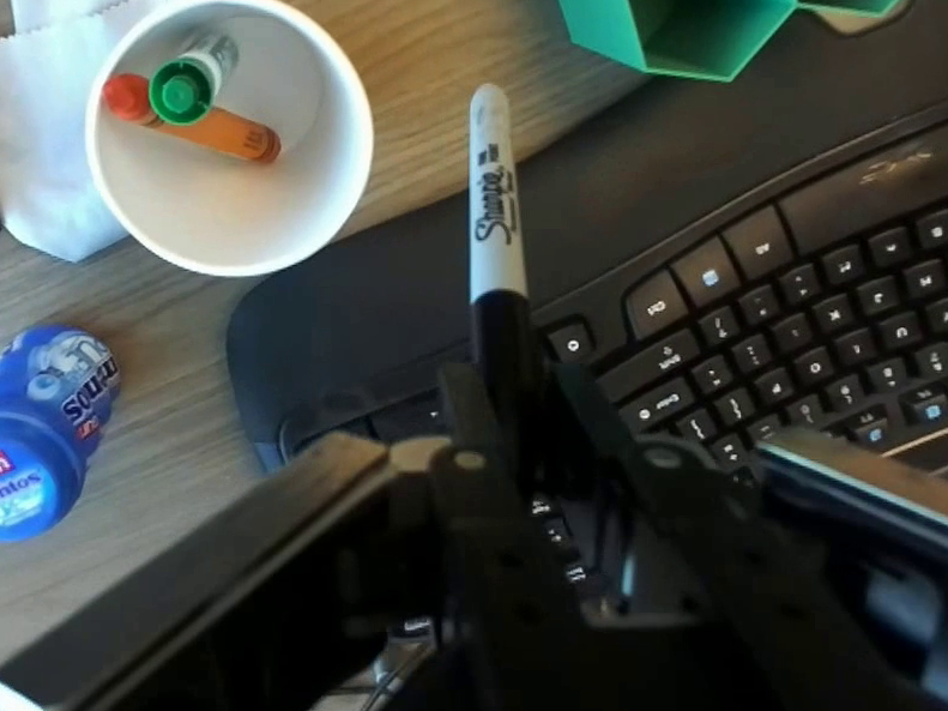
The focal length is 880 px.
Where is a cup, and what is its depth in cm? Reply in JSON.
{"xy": [228, 216], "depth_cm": 32.4}
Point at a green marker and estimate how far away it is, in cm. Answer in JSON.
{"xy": [191, 78], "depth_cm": 25.3}
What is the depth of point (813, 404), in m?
0.395
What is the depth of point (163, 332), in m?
0.420
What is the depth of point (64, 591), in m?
0.480
